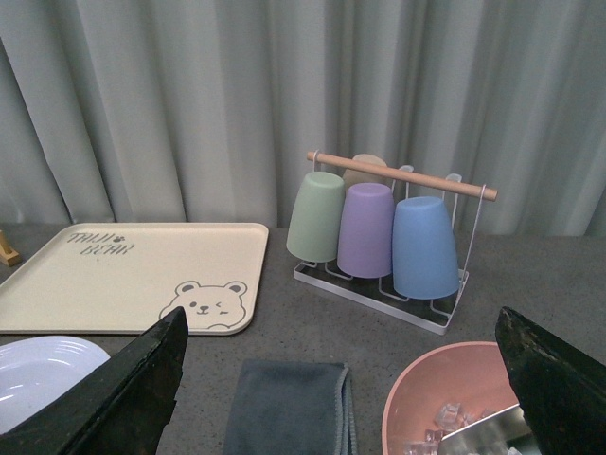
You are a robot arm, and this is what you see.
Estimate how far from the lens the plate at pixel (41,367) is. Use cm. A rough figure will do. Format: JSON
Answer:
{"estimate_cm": 41}
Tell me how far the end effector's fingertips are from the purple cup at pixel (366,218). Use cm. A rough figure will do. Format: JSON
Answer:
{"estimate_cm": 36}
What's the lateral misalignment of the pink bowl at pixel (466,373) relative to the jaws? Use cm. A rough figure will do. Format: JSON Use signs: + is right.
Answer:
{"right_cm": 14}
